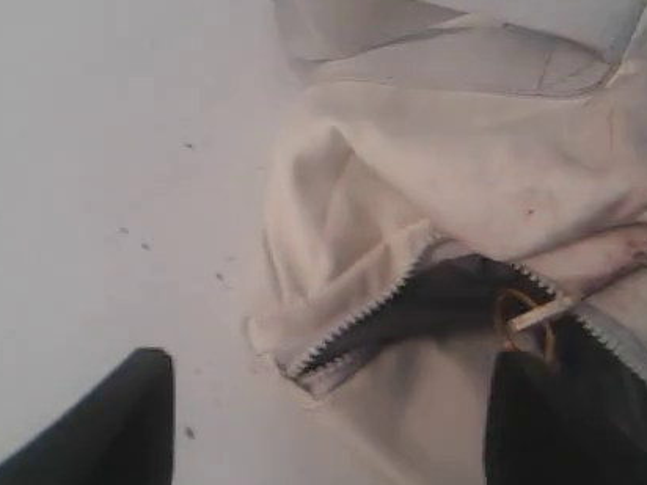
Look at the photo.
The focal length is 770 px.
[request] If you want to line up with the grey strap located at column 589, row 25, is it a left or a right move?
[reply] right
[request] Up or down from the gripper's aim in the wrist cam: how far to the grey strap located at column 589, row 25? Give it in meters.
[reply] up: 0.032 m
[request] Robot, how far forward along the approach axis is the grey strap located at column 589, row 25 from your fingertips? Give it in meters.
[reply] 0.165 m
